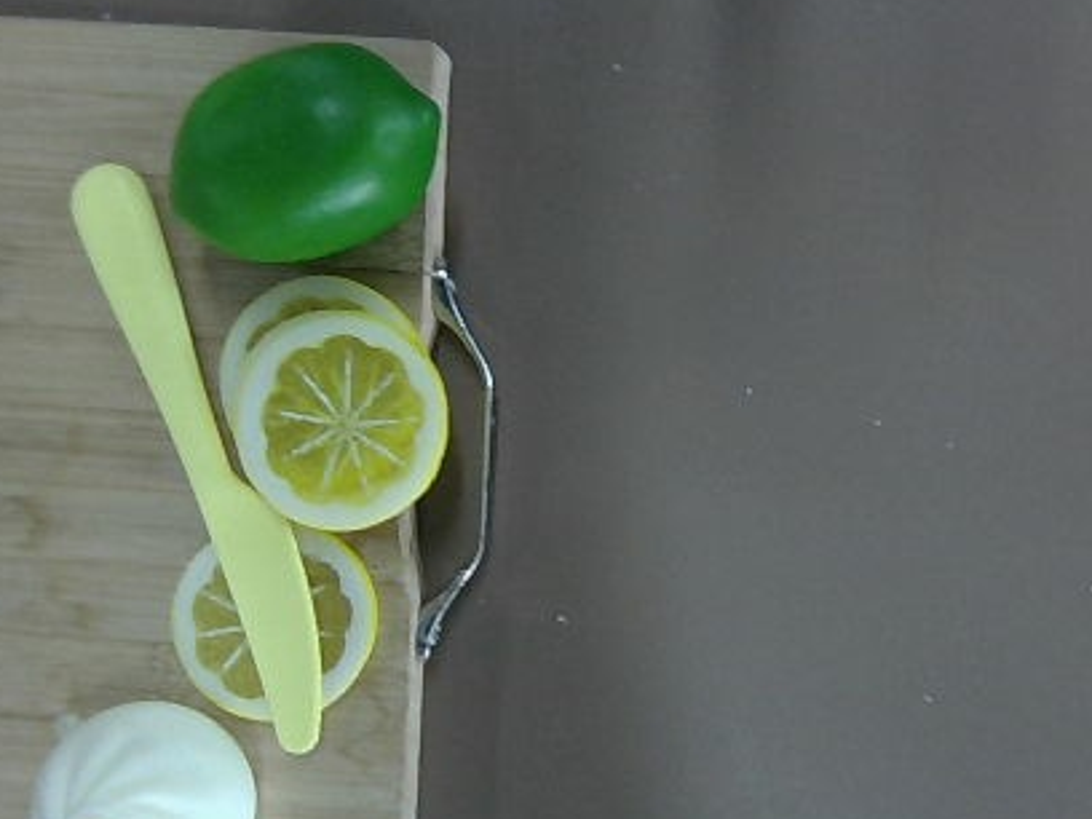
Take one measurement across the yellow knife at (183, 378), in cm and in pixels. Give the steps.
True size ≈ 16.5 cm
Edge pixels: (99, 168), (320, 719)
Size in the image = √((320 − 99)² + (719 − 168)²) = 594 px
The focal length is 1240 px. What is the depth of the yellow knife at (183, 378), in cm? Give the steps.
Depth = focal length × true size / size in the image = 1240 × 16.5 / 594 = 34.4 cm
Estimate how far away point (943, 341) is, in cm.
36.2
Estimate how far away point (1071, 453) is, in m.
0.36
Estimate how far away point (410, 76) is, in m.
0.34
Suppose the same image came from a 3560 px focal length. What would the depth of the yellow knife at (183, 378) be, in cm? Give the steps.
Depth = focal length × true size / size in the image = 3560 × 16.5 / 594 = 98.9 cm
